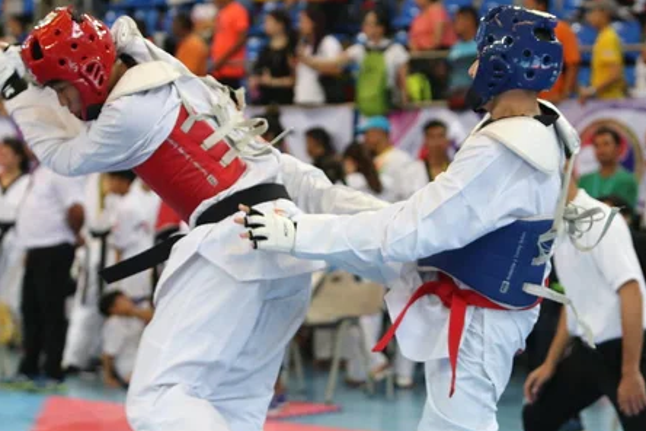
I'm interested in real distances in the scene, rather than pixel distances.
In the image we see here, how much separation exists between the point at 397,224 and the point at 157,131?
0.97 metres

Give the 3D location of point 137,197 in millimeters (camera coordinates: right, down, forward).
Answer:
(-1432, -141, 10419)

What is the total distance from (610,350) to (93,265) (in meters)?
5.82

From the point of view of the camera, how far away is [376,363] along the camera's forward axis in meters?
10.5

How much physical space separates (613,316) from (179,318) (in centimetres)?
216

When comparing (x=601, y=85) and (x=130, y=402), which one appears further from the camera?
(x=601, y=85)

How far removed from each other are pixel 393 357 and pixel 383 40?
9.38ft

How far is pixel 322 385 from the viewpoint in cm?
1055

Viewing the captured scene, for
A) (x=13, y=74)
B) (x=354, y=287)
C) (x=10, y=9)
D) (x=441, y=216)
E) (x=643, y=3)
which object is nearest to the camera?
(x=441, y=216)

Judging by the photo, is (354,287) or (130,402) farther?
(354,287)

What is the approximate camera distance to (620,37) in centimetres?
1235

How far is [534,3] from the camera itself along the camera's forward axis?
10790 millimetres

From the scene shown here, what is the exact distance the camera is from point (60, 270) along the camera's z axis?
1007cm

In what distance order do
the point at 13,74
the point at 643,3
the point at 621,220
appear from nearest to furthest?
the point at 13,74 < the point at 621,220 < the point at 643,3

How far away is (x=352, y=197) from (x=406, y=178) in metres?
5.74

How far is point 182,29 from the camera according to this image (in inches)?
509

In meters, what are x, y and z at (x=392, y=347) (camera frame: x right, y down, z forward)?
(0.54, 1.02, 10.46)

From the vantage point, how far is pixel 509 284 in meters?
4.23

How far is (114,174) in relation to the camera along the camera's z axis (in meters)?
10.7

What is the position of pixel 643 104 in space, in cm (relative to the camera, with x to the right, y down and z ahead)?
(243, -84, 1017)

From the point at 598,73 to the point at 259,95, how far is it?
10.6 ft

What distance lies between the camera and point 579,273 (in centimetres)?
590

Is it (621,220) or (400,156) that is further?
(400,156)
